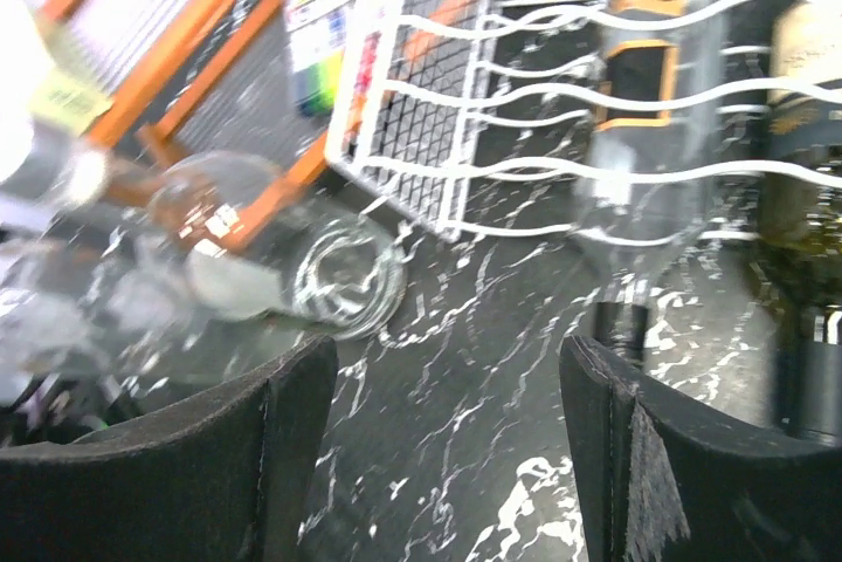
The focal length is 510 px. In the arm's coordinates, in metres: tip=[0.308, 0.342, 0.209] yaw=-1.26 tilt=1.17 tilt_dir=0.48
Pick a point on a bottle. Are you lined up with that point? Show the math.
Bottle: at (841, 245)
Where the gripper would land if lowered vertically: (572, 387)
Error right in the picture ≈ 0.139 m
Error up in the picture ≈ 0.055 m
Picture right, in the arm's axes = (cos(yaw), sin(yaw)) = (cos(-1.26), sin(-1.26)) = (0.306, -0.952)
Picture up, in the arm's axes = (-sin(yaw), cos(yaw)) = (0.952, 0.306)
Move = error right × picture right + error up × picture up = 0.139 × (0.306, -0.952) + 0.055 × (0.952, 0.306) = (0.095, -0.115) m
Goal = tip + move = (0.308, 0.342) + (0.095, -0.115) = (0.403, 0.227) m
Length of the move = √(0.095² + (-0.115)²) = 0.149 m
Lined up (within 0.02 m)? 0.149 ≥ 0.02, so no
